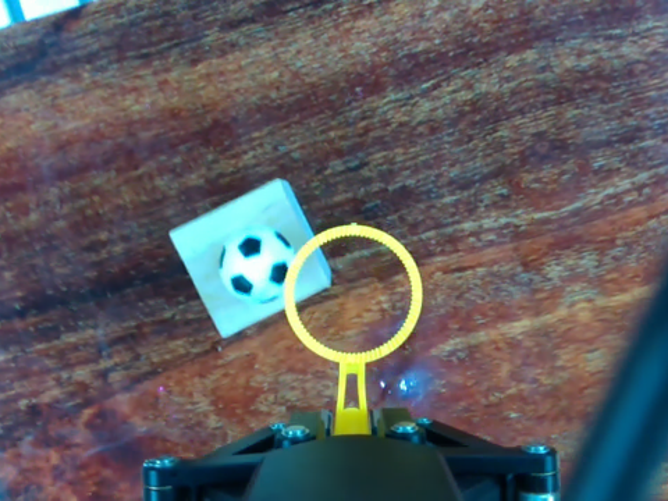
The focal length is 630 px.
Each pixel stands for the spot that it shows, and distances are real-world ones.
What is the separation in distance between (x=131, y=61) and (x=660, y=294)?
0.337m

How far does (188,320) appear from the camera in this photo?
1.225 ft

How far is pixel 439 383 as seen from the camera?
37.7cm

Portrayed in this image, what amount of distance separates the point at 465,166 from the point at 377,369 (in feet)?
0.432

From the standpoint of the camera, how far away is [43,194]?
1.206 ft

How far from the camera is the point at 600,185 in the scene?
36.6 centimetres

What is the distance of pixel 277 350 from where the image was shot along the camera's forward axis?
0.375 m

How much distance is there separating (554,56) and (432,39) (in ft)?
0.234

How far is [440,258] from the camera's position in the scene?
0.371 meters

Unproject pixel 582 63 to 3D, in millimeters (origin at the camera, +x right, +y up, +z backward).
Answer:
(143, 108, -361)

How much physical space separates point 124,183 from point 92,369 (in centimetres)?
11.2

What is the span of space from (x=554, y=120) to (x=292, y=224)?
0.560 feet

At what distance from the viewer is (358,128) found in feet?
1.196

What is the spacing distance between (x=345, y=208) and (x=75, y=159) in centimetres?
15.6

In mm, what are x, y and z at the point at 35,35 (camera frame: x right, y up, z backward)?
(-167, 120, -360)

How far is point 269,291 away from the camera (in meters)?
0.281

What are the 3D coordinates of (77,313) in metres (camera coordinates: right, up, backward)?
(-0.150, -0.037, -0.373)

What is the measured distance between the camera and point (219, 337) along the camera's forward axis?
37.4 centimetres
